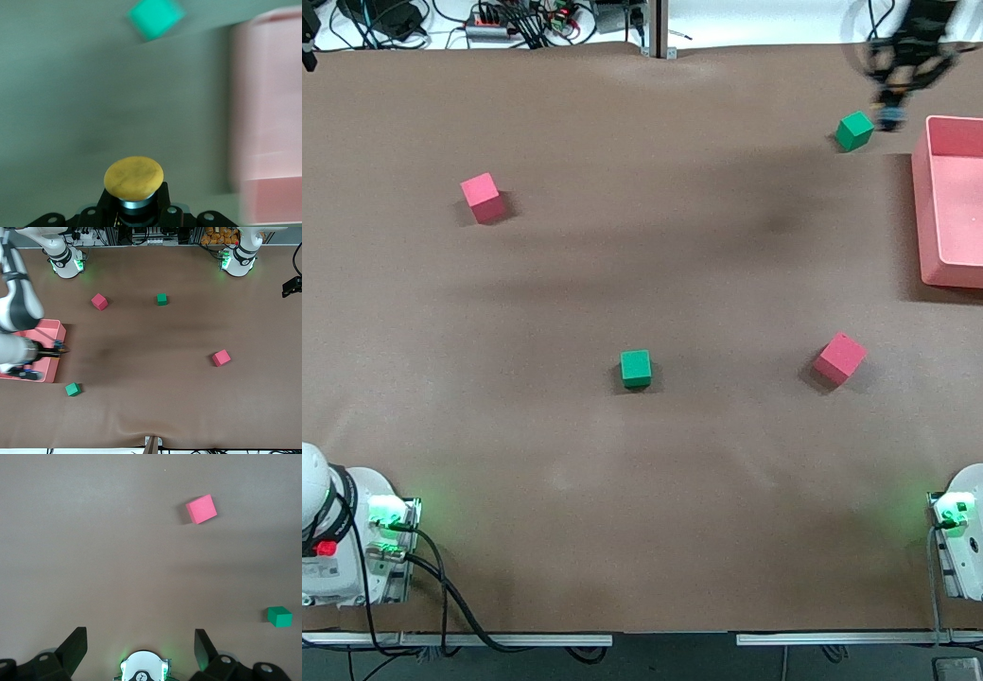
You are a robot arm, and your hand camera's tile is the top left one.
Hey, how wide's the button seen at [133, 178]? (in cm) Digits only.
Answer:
4.4
